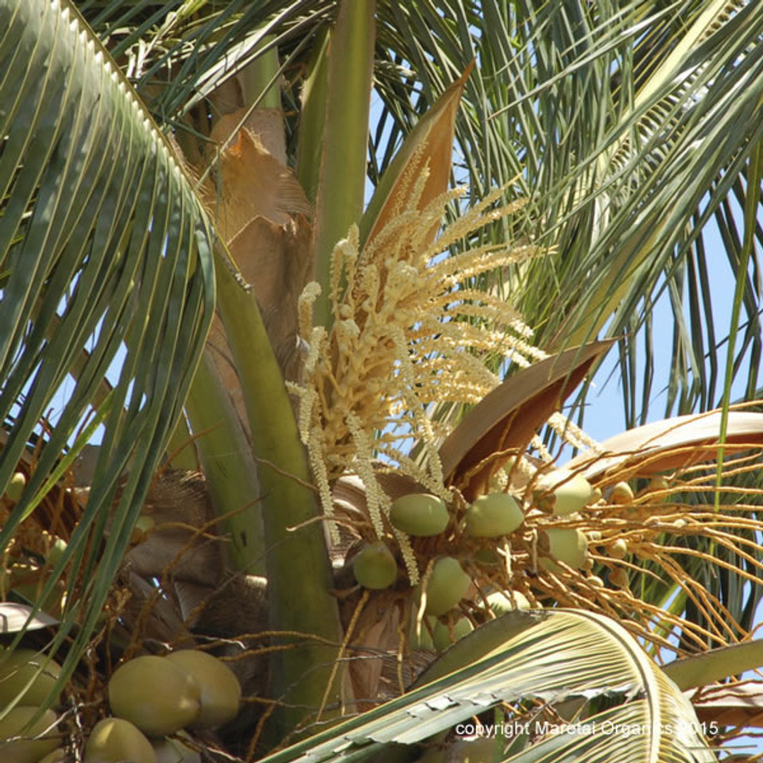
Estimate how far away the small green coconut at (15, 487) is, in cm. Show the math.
Edges: (21, 472), (9, 502)
Actual size ≈ 5.7 cm
Apparent size = √((21 - 9)² + (502 - 472)²) = 32 px
Focal length ≈ 4000 px
Depth = focal length × actual size / apparent size = 4000 × 5.7 / 32 = 712.5 cm
